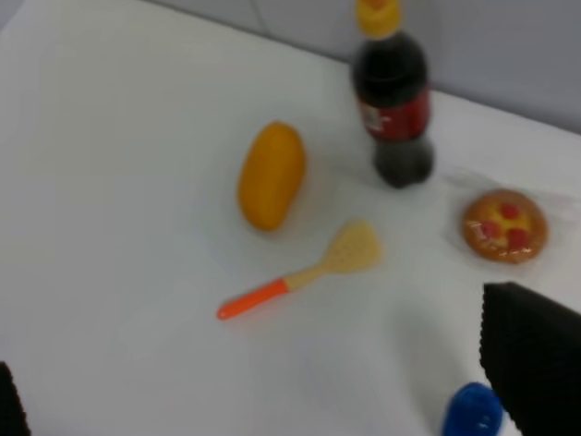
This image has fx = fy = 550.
> With pixel x=507, y=72 as zero, what's the depth of pixel x=96, y=310 (centimetres)? No need to be exact. Just the number.
11
> With pixel x=93, y=411 as zero, what's the depth of pixel x=81, y=119 (centimetres)? No need to be exact. Just the number.
15
> With the wrapped pastry located at x=503, y=225 as zero, what's the depth of pixel x=73, y=362 (centimetres)? No need to be exact. Just the number.
9
> Is pixel x=192, y=144 in front of pixel x=280, y=396, as seen from the camera? Yes or no?
no
